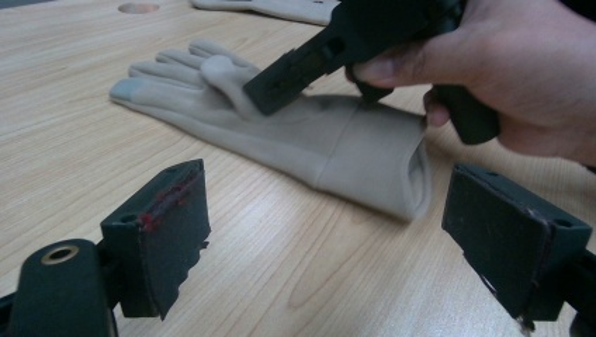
For the log: distance between the glove near [338, 150] and pixel [152, 84] in millimeters? Reply in plain English. -> ~153 mm
For this photo, is pixel [489, 153] or the glove near [338, 150] closer to the camera? Reply in plain English. -> The glove near [338, 150] is the nearer one.
Checking: how far is pixel [353, 301] from my camera right now in millimeters? Reply in plain English. -> Close to 138 mm.
Is it pixel [51, 170] or pixel [152, 84] that's closer to the camera? Reply in plain English. -> Should be pixel [51, 170].
